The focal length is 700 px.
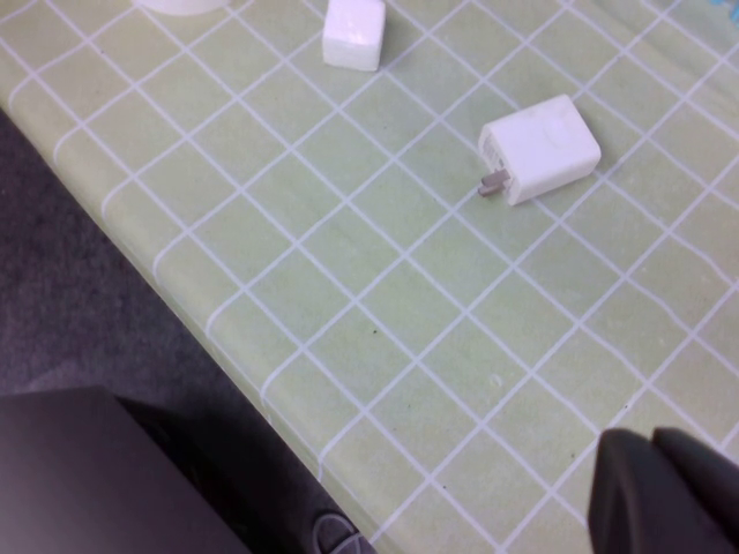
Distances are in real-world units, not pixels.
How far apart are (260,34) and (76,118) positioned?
123 millimetres

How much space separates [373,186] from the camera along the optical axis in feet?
1.344

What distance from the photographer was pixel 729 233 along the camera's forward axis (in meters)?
0.405

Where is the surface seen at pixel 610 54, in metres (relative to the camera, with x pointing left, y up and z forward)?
(-0.157, 0.146, 0.443)

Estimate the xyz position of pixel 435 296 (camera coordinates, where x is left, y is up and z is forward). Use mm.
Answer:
(-42, -5, 388)

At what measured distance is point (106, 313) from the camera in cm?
107.4

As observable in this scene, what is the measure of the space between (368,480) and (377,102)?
0.224 meters

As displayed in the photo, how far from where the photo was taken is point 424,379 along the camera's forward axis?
1.223 feet

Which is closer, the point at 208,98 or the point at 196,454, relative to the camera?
the point at 208,98

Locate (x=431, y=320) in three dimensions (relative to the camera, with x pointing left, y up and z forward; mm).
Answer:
(-39, -19, 383)

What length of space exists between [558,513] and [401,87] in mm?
260

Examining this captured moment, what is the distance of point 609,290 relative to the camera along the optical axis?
0.391 metres

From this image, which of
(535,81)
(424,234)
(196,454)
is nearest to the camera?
(424,234)

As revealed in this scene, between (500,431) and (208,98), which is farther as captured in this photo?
(208,98)

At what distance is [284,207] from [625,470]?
0.325 m

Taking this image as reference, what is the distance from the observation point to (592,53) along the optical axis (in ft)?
1.453

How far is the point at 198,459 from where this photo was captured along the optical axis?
1008 mm

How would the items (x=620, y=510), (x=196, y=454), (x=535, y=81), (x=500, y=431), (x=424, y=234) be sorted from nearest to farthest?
(x=620, y=510) < (x=500, y=431) < (x=424, y=234) < (x=535, y=81) < (x=196, y=454)

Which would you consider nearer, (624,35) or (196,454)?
(624,35)

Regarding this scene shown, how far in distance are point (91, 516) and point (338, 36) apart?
43.6 cm

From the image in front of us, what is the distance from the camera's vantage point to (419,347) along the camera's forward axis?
378 mm

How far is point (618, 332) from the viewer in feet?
1.257

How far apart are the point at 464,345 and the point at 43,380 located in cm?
85.2
